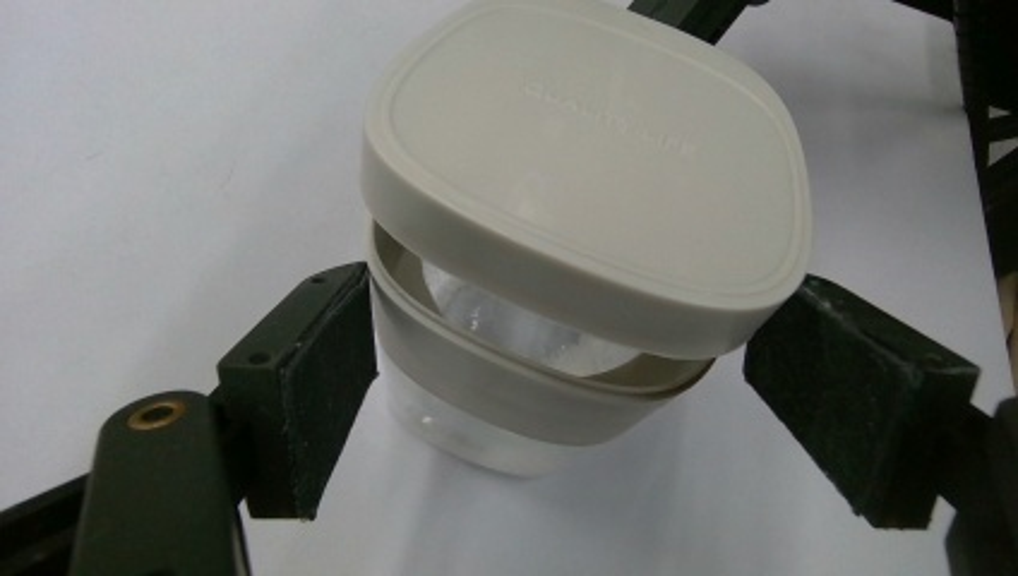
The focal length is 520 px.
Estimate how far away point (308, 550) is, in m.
0.16
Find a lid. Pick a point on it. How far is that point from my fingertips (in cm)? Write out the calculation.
Where the fingertips would meet: pixel (556, 318), depth ≈ 11.2 cm
Lid: pixel (584, 171), depth ≈ 7.8 cm
Forward = object depth - fingertip depth = 7.8 - 11.2 = -3.4 cm
Right of the fingertips ≈ 0.1 cm
Down from the fingertips ≈ -2.4 cm
Straight-line distance = √(forward² + right² + down²) = √((-3.4)² + 0.1² + (-2.4)²) = 4.2 cm
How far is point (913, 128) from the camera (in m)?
0.29
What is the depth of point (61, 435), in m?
0.16
